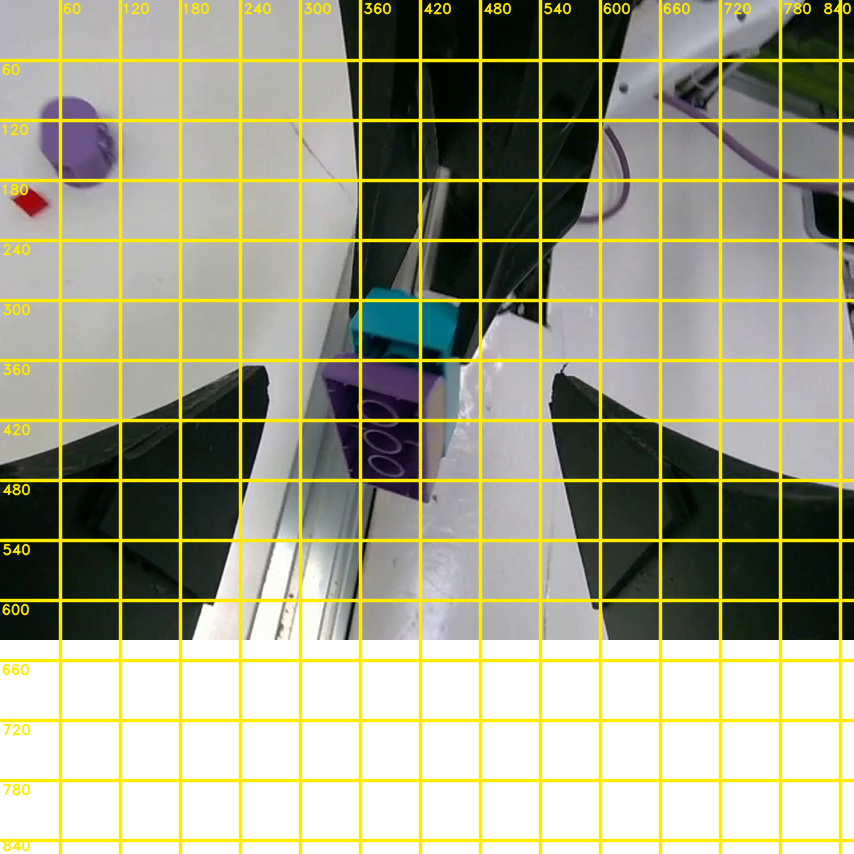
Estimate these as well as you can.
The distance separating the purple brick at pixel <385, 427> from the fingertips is 2.2 centimetres.
